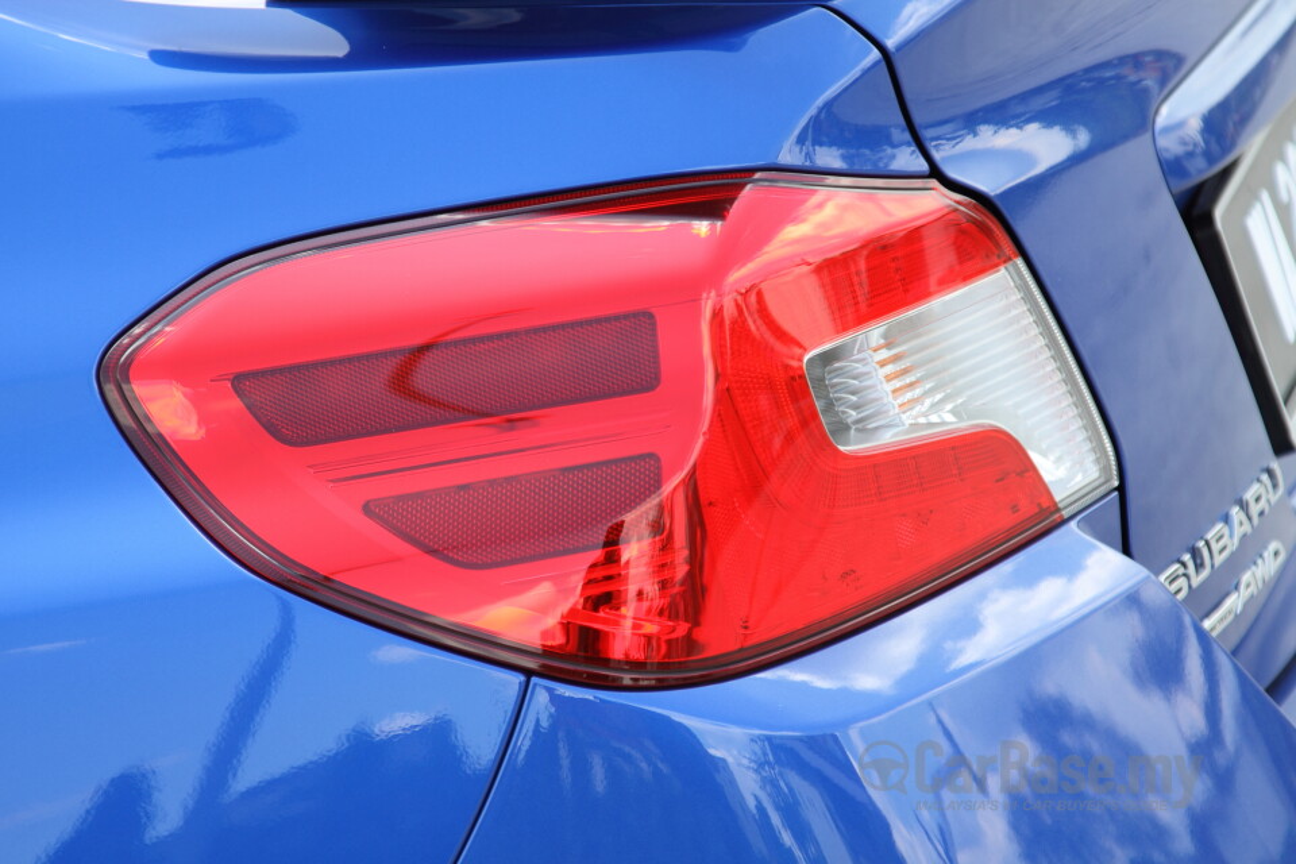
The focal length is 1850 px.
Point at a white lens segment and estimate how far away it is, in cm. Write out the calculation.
Location: (971, 382)
Opposite edges: (812, 353), (1098, 415)
Span in pixels = √((1098 − 812)² + (415 − 353)²) = 293 px
Real span ≈ 11.5 cm
Distance from the camera = focal length × real span / span in pixels = 1850 × 11.5 / 293 = 72.6 cm
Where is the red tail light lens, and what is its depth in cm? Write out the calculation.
Location: (624, 419)
Opposite edges: (124, 425), (1090, 405)
Span in pixels = √((1090 − 124)² + (425 − 405)²) = 966 px
Real span ≈ 35.2 cm
Distance from the camera = focal length × real span / span in pixels = 1850 × 35.2 / 966 = 67.4 cm
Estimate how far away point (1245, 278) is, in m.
0.851
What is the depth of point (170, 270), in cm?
66.9
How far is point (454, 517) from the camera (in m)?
0.672
